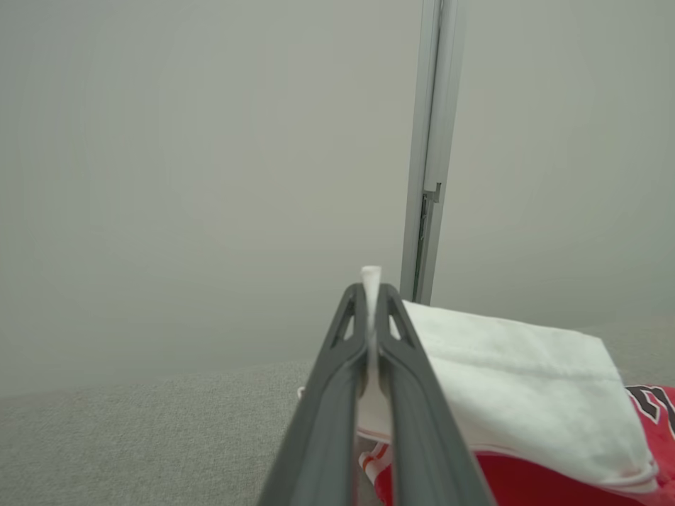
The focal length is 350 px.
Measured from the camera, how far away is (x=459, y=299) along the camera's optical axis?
66.3 centimetres

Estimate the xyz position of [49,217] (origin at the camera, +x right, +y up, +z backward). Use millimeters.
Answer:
(-408, 50, -524)

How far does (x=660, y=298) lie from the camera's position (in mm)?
709

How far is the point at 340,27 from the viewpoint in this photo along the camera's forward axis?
0.50 meters

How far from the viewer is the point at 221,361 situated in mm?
639

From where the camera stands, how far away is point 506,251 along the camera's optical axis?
2.092 ft

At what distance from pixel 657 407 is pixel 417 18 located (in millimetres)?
562

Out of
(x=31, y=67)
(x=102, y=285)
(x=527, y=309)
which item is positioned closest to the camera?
(x=31, y=67)

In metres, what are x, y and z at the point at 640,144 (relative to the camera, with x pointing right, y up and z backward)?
(0.576, 0.211, -0.591)

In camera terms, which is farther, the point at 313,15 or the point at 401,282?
the point at 401,282

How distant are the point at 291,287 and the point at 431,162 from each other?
323 mm

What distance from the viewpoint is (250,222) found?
572mm

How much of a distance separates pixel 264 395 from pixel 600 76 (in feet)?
2.35

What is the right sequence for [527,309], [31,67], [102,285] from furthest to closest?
[527,309], [102,285], [31,67]

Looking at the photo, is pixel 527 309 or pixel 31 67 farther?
pixel 527 309

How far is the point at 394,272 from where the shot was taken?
2.096ft

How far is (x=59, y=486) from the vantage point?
0.21 m

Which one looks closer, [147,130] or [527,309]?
[147,130]

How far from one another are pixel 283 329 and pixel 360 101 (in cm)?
40.9

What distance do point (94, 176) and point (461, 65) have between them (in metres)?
0.56

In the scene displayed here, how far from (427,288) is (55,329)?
62.5cm

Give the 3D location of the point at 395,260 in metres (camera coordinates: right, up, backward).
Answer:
(0.108, -0.013, -0.632)

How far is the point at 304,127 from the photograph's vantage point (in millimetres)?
539
